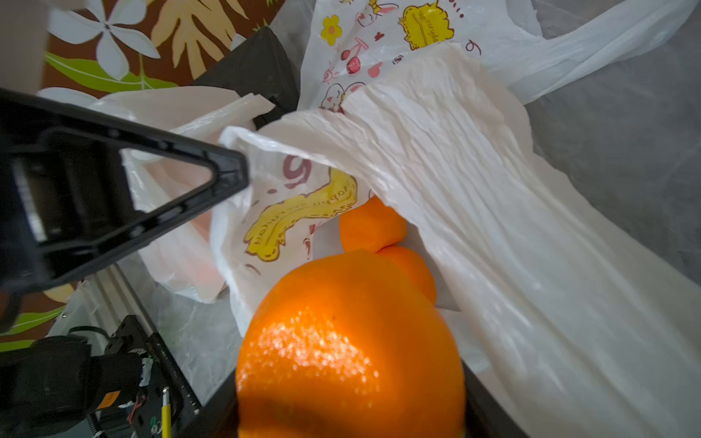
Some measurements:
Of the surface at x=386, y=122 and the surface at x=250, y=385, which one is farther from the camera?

The surface at x=386, y=122.

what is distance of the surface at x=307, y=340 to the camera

66 millimeters.

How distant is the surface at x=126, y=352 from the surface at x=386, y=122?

512 millimeters.

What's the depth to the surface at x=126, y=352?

387 millimeters.

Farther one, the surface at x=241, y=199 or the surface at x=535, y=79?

The surface at x=535, y=79.

